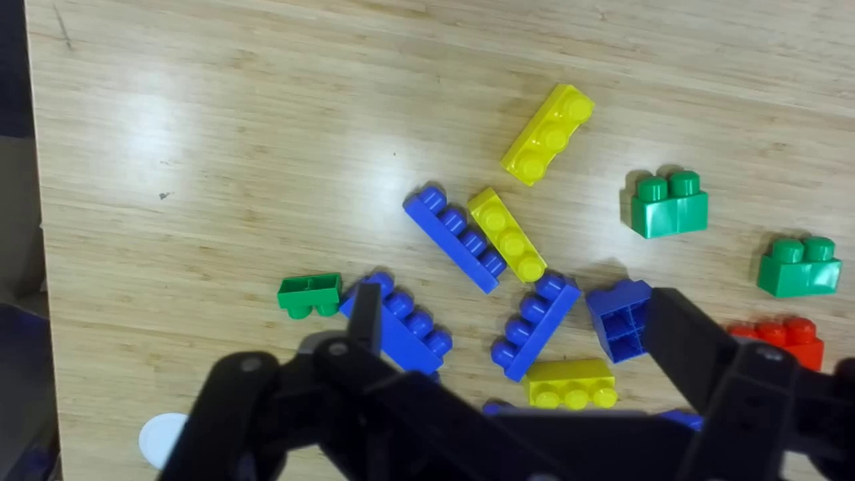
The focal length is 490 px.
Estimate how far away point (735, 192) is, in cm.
52.0
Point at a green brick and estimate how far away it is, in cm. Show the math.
Location: (799, 269)
Opposite edges: (797, 239), (801, 296)
Span in the image = sqrt((801 - 797)^2 + (296 - 239)^2) = 57 px
Actual span ≈ 6.4 cm
Distance = focal length * actual span / span in the image = 490 * 6.4 / 57 = 55.0 cm
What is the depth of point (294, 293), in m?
0.514
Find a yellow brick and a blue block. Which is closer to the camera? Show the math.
Yellow brick: pixel (565, 111), depth ≈ 44.2 cm
Blue block: pixel (441, 221), depth ≈ 50.2 cm
Compare the depths: 44.2 < 50.2
Answer: yellow brick
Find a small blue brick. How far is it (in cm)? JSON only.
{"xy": [414, 343], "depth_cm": 54.5}
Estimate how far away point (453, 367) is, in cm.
59.0
